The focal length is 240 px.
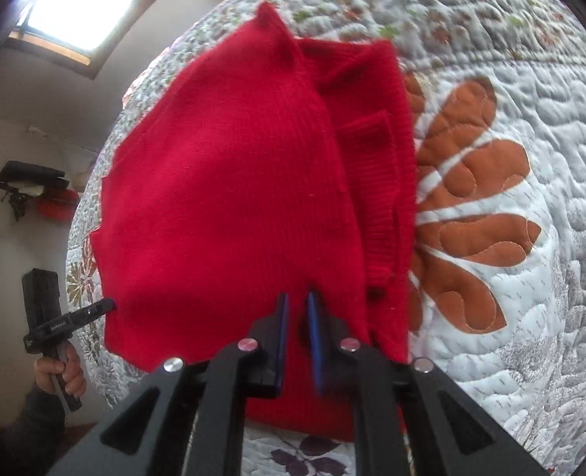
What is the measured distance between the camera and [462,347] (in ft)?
0.281

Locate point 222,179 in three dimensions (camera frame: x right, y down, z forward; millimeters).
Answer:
(-43, -35, 138)

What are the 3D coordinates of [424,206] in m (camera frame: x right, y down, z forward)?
(0.064, -0.016, 0.103)

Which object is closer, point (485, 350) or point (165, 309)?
point (485, 350)

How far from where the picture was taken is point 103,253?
0.277 meters

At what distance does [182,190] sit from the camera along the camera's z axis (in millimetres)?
158

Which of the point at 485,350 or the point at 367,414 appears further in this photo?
the point at 485,350

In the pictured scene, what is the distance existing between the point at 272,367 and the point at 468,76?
0.176m

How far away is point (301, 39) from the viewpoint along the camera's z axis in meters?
0.113

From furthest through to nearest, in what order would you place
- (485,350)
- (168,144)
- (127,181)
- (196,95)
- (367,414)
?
(127,181) → (168,144) → (196,95) → (485,350) → (367,414)

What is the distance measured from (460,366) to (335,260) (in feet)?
0.284

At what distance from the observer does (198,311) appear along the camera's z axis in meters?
0.151

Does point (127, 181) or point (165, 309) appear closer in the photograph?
point (165, 309)

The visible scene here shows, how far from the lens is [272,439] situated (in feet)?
0.438

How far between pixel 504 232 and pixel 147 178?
0.899ft

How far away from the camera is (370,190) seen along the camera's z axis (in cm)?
10.6

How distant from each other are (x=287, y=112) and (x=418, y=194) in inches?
3.20

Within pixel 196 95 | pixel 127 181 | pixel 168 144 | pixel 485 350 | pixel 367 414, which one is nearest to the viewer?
pixel 367 414

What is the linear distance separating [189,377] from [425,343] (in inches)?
4.20

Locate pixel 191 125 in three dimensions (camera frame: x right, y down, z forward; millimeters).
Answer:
(-80, -88, 161)

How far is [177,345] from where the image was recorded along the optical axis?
167 mm

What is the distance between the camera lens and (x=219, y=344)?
14.3 centimetres
